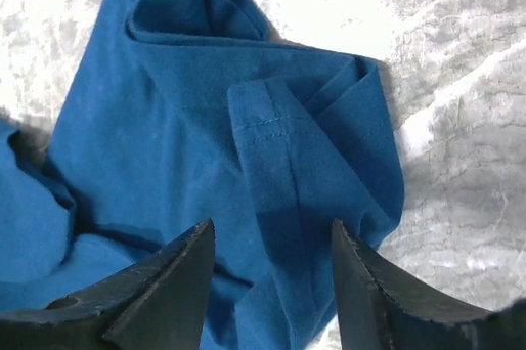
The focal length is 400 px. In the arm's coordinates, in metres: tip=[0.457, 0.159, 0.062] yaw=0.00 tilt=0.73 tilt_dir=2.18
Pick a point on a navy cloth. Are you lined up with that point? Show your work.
Navy cloth: pixel (193, 120)
Going straight down, the gripper lands at: (271, 232)
Offset right in the picture ≈ -0.042 m
Offset up in the picture ≈ 0.037 m
Picture right, in the arm's axes = (cos(yaw), sin(yaw)) = (cos(0.00), sin(0.00)) = (1.000, 0.000)
Picture up, in the arm's axes = (-sin(yaw), cos(yaw)) = (0.000, 1.000)
Move = offset right * picture right + offset up * picture up = -0.042 * (1.000, 0.000) + 0.037 * (0.000, 1.000) = (-0.042, 0.037) m
New position = tip + move = (0.457, 0.159) + (-0.042, 0.037) = (0.415, 0.196) m
Length of the move = sqrt((-0.042)^2 + 0.037^2) = 0.056 m
Lined up (within 0.02 m)? 0.056 >= 0.02, so no
